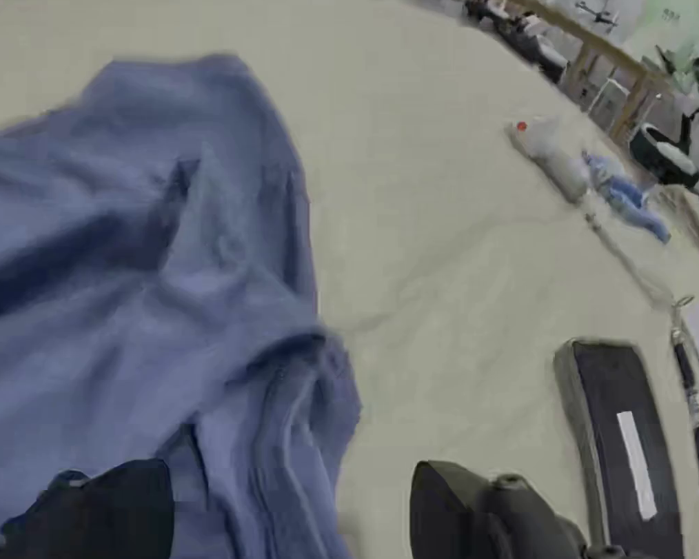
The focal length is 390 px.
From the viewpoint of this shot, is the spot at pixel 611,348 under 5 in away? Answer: No.
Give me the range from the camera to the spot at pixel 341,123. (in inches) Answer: 12.5 in.
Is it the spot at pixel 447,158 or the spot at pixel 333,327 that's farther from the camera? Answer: The spot at pixel 447,158.
